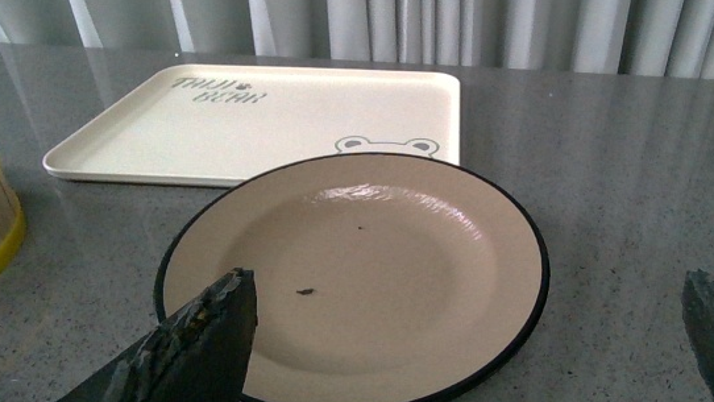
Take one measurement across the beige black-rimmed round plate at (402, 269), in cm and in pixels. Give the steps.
Real size ≈ 21.1 cm
Edge pixels: (157, 305), (548, 270)
Size in pixels = √((548 - 157)² + (305 - 270)²) = 393 px
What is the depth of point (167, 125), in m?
0.553
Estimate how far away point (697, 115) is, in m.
0.593
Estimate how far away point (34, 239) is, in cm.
39.4
